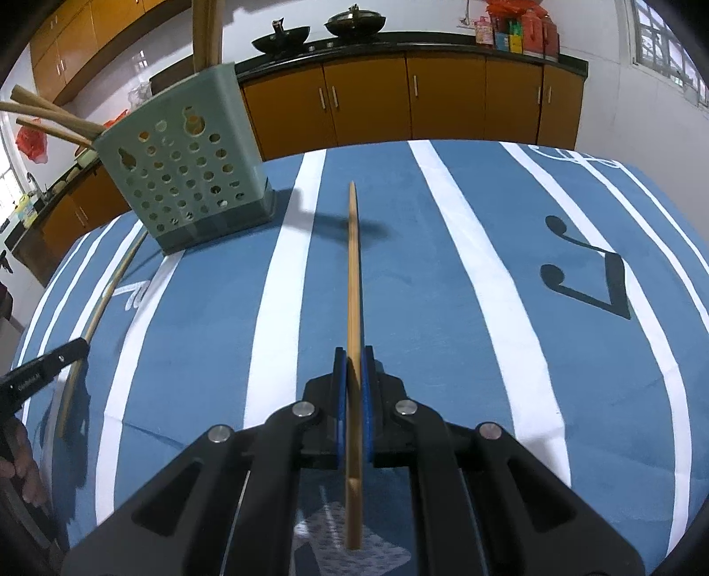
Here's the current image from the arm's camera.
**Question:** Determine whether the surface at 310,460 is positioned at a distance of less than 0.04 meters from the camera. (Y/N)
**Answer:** N

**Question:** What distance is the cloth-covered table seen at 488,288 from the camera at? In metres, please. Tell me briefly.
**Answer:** Its depth is about 0.150 meters.

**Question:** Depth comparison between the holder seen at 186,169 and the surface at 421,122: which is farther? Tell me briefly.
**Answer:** The surface at 421,122 is deeper.

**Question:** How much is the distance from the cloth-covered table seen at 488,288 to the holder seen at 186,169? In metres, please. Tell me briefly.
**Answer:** approx 0.233 meters

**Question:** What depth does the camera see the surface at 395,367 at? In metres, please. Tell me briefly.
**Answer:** About 0.129 meters from the camera.

